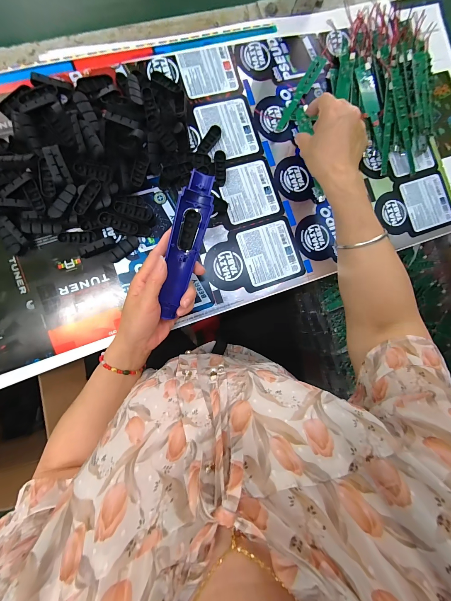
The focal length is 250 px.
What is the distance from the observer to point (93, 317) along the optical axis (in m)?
0.340

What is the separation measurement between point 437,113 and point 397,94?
127 mm

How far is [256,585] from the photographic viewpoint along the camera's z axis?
0.458 ft

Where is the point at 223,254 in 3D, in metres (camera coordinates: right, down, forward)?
(-0.003, -0.067, 0.367)

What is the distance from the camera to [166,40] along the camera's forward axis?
363mm

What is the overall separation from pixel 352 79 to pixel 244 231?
296 millimetres

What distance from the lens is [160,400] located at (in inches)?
10.02

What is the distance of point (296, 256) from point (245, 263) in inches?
3.12

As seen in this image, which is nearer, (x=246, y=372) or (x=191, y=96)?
(x=246, y=372)

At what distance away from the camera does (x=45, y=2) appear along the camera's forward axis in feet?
1.412

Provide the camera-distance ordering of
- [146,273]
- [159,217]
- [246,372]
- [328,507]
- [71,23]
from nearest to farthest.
[328,507], [246,372], [146,273], [159,217], [71,23]

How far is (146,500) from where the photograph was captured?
185 millimetres

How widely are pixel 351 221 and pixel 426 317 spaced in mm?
573

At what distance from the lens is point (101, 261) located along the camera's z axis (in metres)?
0.342

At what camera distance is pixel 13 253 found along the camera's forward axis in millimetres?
321

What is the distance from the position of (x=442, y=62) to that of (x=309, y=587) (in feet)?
2.407

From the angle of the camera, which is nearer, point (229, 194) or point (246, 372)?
point (246, 372)

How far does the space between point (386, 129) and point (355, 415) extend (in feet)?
1.429

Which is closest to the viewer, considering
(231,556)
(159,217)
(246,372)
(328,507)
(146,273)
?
(231,556)

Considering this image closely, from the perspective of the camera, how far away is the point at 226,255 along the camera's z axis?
367 millimetres

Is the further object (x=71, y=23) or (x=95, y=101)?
(x=71, y=23)

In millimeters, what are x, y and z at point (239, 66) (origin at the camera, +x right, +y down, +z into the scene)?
(21, -354, 382)

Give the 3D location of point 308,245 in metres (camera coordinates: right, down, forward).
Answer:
(0.128, -0.085, 0.387)
